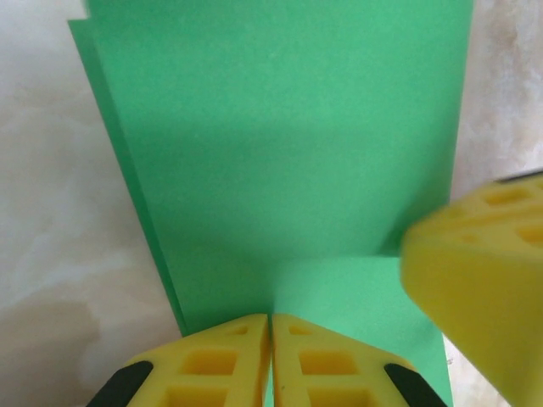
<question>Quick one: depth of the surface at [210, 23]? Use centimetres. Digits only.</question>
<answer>7.0</answer>
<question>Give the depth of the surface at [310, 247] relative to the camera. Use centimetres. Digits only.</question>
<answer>9.5</answer>
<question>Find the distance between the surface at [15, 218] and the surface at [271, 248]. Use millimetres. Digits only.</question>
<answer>56</answer>
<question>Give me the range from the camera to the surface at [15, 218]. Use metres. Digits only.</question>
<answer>0.061</answer>
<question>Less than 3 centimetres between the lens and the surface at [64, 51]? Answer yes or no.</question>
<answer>no</answer>
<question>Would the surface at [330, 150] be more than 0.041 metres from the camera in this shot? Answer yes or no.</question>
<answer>yes</answer>
